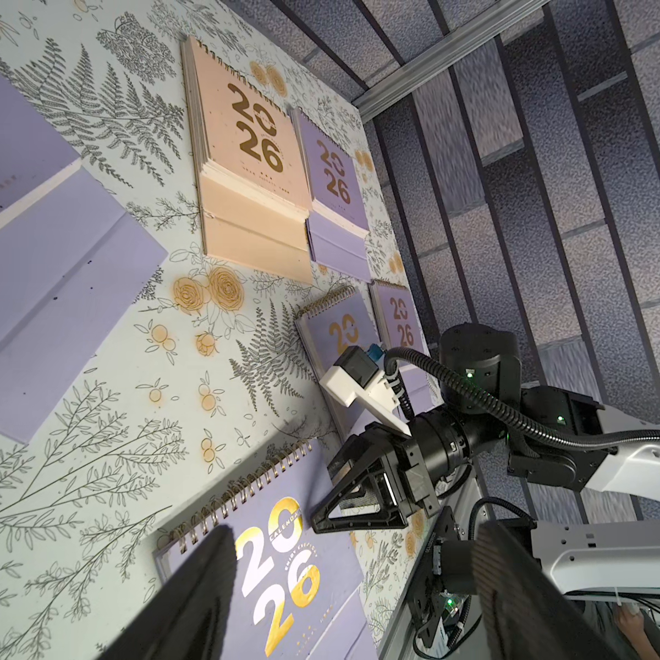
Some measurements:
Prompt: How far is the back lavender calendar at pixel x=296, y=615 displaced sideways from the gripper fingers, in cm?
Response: left: 4.5

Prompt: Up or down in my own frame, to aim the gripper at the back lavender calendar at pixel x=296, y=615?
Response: down

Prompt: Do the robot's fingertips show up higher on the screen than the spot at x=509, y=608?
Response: yes

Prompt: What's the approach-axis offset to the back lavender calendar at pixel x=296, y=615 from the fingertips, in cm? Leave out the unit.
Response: 10.7

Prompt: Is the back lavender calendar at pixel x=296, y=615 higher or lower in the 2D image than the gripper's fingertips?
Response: lower

